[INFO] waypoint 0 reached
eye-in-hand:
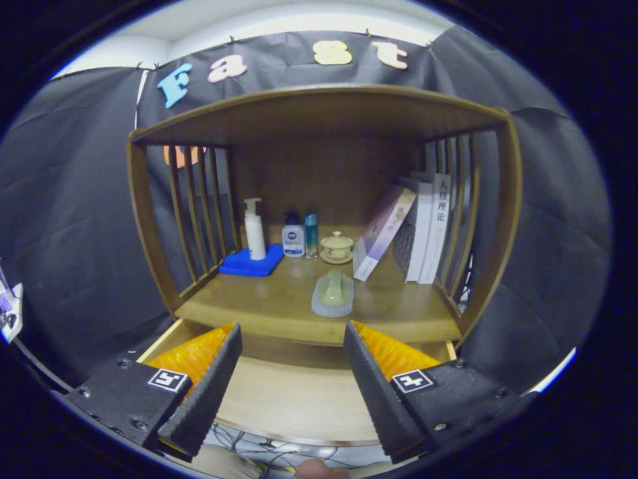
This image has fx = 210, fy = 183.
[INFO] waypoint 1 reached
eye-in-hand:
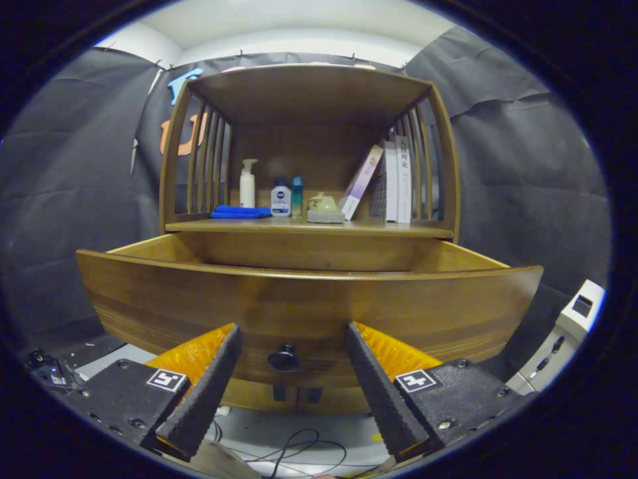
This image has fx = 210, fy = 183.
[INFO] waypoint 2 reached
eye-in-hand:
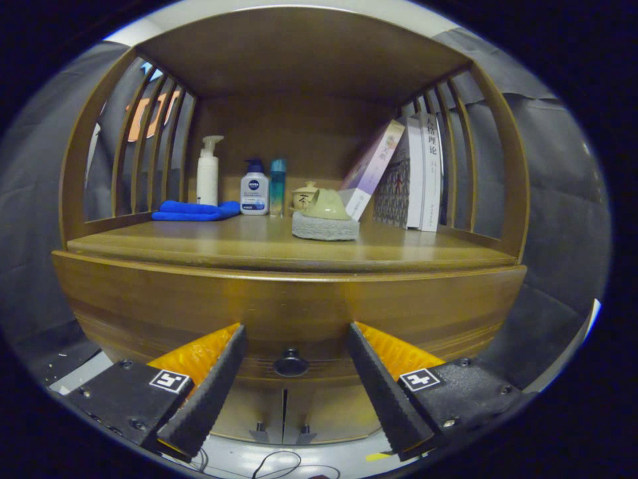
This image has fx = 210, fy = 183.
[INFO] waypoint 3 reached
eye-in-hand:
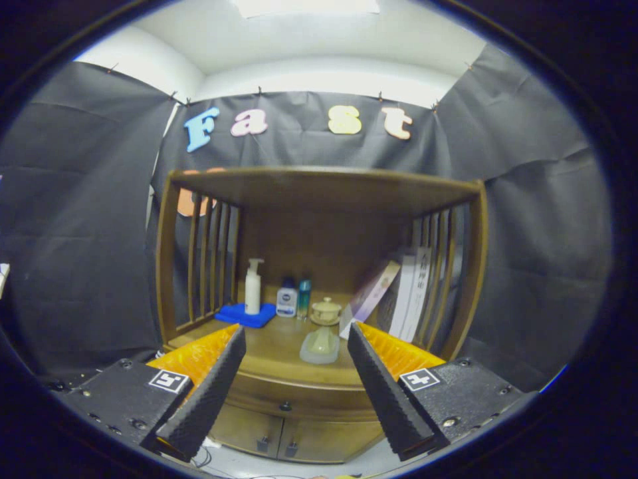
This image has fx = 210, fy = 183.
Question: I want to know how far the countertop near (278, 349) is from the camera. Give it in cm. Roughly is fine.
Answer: The depth is 40 cm.

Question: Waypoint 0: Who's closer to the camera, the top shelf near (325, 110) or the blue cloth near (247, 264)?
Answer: The top shelf is nearer.

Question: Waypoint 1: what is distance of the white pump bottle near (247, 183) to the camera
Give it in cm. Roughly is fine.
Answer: Roughly 58 cm.

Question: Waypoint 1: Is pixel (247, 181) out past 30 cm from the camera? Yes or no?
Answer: Yes.

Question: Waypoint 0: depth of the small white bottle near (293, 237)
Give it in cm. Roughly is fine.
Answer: It's about 58 cm away.

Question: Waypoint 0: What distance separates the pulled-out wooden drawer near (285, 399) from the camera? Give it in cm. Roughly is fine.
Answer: Its depth is about 27 cm.

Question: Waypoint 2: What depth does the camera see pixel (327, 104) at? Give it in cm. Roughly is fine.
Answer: 43 cm or so.

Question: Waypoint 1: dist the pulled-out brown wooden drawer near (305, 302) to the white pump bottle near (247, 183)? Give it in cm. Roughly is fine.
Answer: They're about 54 cm apart.

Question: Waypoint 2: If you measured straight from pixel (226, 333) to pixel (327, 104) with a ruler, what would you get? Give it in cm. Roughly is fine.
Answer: 57 cm

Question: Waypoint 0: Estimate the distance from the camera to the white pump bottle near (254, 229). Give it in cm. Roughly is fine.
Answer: The depth is 54 cm.

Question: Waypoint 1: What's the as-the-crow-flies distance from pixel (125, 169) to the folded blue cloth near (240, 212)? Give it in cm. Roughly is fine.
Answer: 93 cm or so.

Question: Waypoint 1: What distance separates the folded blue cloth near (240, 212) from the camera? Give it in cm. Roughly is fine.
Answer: The camera is 53 cm from the folded blue cloth near (240, 212).

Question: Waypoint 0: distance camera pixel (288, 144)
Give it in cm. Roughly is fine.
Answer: Roughly 52 cm from the viewpoint.

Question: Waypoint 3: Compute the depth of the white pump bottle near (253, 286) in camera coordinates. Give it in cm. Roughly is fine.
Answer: Estimated at 57 cm.

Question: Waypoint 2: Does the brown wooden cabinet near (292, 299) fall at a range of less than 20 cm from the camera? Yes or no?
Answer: Yes.

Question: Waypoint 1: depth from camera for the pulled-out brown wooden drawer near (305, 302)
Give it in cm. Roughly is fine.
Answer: I'd say 13 cm.

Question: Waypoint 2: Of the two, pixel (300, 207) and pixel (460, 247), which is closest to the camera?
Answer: That would be pixel (460, 247).

